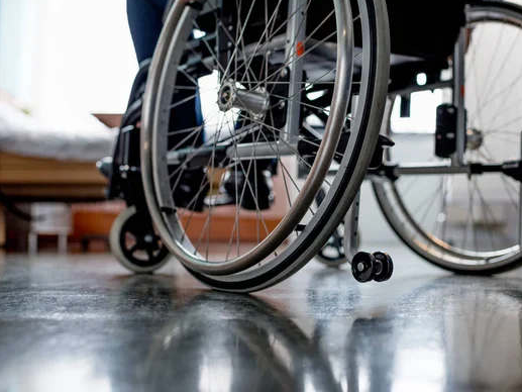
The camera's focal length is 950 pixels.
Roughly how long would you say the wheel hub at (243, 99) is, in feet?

0.3 ft.

